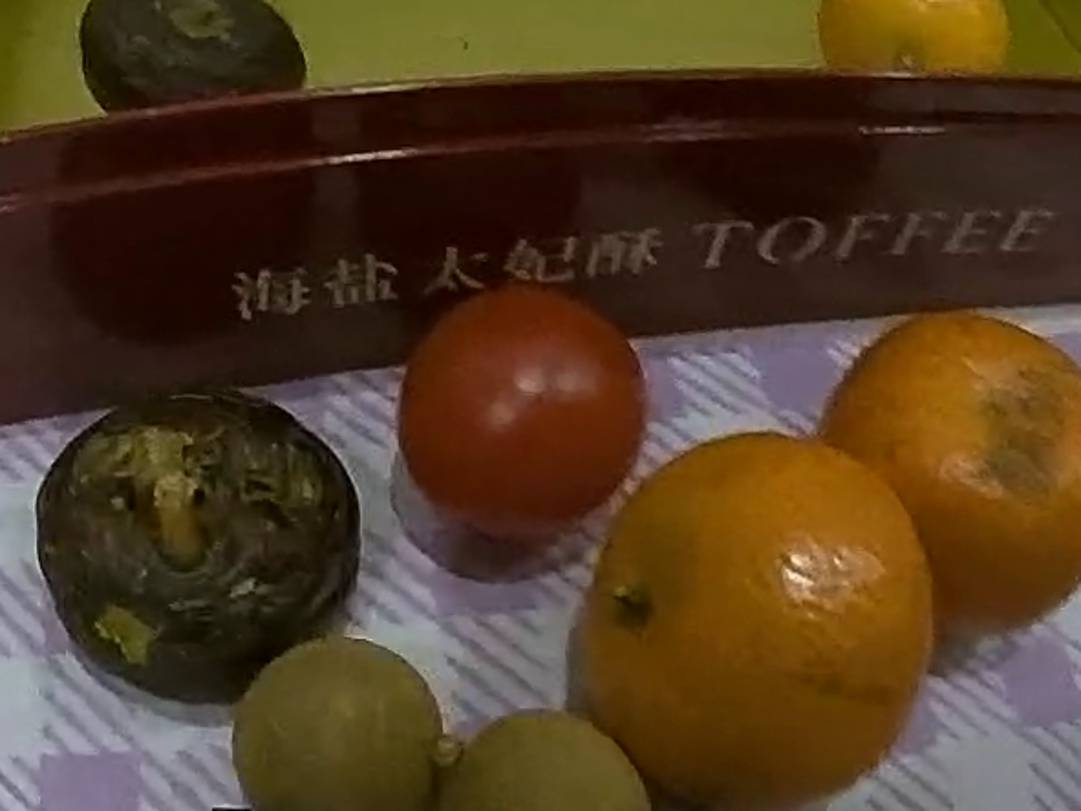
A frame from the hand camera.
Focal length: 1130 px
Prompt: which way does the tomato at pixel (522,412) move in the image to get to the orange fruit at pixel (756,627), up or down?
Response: Down

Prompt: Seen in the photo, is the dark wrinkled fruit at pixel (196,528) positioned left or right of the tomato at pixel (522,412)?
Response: Left

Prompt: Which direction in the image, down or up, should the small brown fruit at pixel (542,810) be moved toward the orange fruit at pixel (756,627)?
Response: Up

